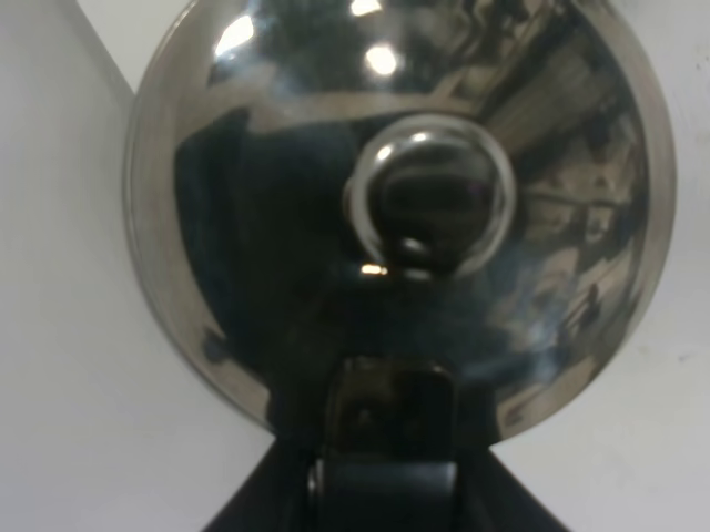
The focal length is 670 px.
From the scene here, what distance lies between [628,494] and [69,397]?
247mm

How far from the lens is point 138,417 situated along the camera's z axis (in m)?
0.315

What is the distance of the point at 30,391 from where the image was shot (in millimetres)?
322

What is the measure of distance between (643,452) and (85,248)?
250mm

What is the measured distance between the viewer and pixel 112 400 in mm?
316

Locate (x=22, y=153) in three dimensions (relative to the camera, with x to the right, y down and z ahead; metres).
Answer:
(-0.155, -0.052, 0.319)

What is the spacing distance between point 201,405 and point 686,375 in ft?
0.661

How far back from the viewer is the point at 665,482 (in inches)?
9.72

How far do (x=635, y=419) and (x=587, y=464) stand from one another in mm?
32

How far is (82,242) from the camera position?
0.315m

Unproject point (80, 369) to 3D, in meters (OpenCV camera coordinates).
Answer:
(-0.128, 0.049, 0.317)

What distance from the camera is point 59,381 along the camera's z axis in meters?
0.319

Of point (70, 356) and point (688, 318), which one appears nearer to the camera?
point (688, 318)

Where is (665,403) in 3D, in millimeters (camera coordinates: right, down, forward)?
(105, 47, 230)

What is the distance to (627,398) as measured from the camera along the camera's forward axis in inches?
9.31

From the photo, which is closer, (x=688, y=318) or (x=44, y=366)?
(x=688, y=318)

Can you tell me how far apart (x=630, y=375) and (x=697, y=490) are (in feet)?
0.172

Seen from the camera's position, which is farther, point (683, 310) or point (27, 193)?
point (27, 193)

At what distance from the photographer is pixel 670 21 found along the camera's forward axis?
17.4 cm

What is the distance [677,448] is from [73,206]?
27.1 centimetres

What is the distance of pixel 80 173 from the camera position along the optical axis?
313 millimetres
